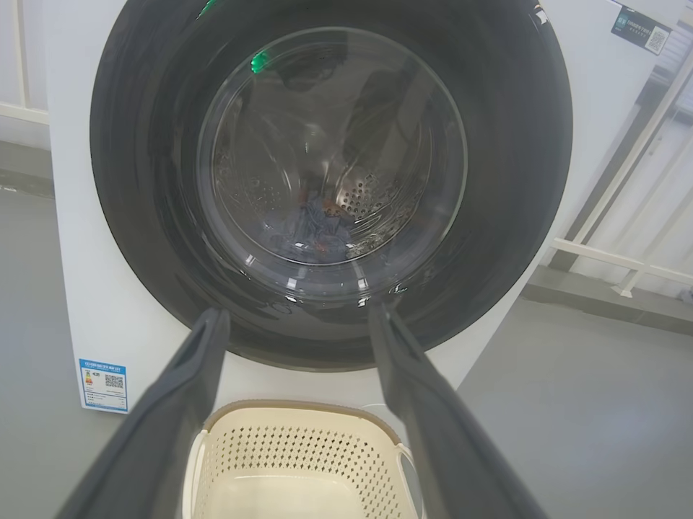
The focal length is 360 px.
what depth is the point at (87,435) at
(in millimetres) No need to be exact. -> 509 millimeters.
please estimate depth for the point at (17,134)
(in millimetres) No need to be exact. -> 985 millimeters.
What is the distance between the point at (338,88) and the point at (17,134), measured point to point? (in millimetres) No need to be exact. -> 1230 millimeters.
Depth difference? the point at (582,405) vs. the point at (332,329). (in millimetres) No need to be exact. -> 524 millimeters.
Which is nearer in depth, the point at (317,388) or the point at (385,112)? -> The point at (385,112).
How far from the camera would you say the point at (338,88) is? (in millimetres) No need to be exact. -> 368 millimeters.
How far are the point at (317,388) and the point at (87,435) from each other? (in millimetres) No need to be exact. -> 371 millimeters.
